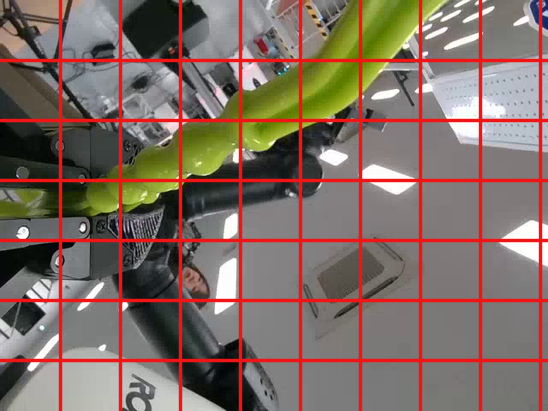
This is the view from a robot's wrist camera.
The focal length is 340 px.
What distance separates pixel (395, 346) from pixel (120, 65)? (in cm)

338 centimeters.

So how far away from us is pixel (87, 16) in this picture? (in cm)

227 centimeters.

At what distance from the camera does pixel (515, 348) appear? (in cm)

181 centimeters.

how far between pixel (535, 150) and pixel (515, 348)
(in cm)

167 centimeters.

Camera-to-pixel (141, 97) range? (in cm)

440 centimeters.

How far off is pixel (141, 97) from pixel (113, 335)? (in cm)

317 centimeters.

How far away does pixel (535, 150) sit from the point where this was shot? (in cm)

66 centimeters.

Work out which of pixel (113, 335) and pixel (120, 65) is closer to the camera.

Pixel (120, 65).

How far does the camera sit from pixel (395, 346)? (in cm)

223 centimeters.

